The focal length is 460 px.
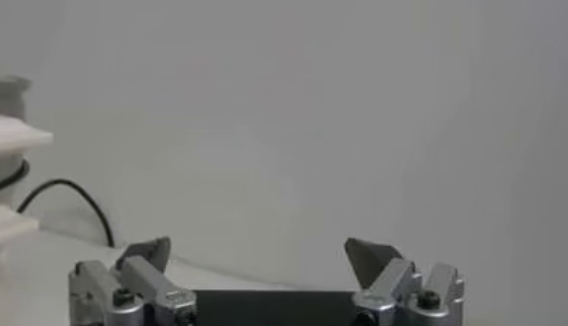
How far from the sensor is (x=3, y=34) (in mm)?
605

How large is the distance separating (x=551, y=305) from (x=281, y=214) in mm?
287

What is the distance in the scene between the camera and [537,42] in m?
0.462

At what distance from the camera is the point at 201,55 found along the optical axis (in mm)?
547

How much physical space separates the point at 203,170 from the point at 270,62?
0.512 ft

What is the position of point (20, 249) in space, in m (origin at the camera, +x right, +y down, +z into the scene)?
(-0.334, 0.110, 0.556)

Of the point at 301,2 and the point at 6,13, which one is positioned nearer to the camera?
the point at 301,2

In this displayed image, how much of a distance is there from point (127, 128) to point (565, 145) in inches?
19.26

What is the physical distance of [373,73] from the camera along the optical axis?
1.653 feet

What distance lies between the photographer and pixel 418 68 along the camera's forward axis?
1.612ft

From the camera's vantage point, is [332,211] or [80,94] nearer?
[332,211]

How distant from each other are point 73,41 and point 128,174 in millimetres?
194

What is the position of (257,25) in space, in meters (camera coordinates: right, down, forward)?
(-0.031, -0.159, 0.527)

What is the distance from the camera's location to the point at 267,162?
1.790 feet

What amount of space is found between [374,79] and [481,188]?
0.156m

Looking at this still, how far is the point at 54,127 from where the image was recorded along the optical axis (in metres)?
0.608

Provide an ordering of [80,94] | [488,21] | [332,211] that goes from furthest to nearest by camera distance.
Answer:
[80,94]
[332,211]
[488,21]

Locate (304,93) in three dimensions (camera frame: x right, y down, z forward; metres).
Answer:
(0.022, -0.079, 0.525)

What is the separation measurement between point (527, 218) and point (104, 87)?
0.511 metres

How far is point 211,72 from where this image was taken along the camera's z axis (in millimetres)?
547

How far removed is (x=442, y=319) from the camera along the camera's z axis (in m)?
0.153

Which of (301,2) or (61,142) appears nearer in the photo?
(301,2)

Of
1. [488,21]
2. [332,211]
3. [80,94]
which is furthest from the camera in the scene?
[80,94]
